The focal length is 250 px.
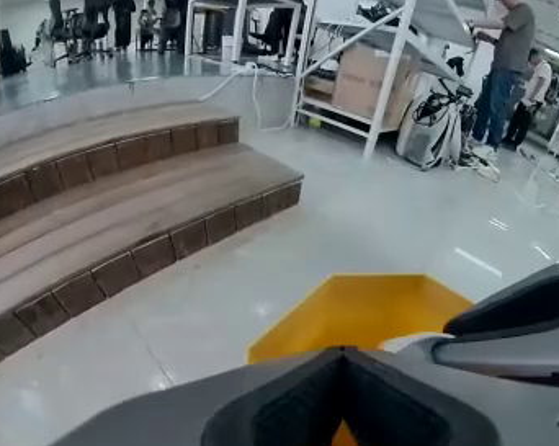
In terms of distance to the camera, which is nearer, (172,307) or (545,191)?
(172,307)

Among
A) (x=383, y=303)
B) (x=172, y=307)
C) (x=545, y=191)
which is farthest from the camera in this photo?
(x=545, y=191)

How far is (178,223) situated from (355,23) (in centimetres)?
126.9

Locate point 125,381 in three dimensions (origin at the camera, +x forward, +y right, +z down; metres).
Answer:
(0.361, -0.275, 0.262)

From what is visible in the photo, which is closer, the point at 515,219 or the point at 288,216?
the point at 288,216

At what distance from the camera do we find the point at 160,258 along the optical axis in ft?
1.78

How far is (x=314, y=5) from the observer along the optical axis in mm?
1129

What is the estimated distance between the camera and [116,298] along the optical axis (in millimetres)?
486

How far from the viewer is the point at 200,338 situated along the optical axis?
437mm

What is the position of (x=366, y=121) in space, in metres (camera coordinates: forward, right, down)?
(1.193, 0.444, -0.544)

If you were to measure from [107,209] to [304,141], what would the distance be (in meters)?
1.03

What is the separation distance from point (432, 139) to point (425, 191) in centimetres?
34.6

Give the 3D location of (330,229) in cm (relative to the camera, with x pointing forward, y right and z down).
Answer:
(71.6, 15.1, 1.9)

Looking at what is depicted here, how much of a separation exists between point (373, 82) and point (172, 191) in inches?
42.10

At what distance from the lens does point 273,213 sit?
2.445ft

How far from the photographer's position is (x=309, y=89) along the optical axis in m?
1.42

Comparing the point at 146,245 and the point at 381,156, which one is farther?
the point at 381,156

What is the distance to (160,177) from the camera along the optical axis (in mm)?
684

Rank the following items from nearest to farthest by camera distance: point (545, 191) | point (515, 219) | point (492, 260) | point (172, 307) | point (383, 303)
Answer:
point (383, 303) < point (172, 307) < point (492, 260) < point (515, 219) < point (545, 191)

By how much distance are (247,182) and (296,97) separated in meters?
0.99

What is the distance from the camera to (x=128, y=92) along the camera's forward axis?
86.4 centimetres

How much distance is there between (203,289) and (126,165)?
1.521 feet

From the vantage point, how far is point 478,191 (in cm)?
109.4
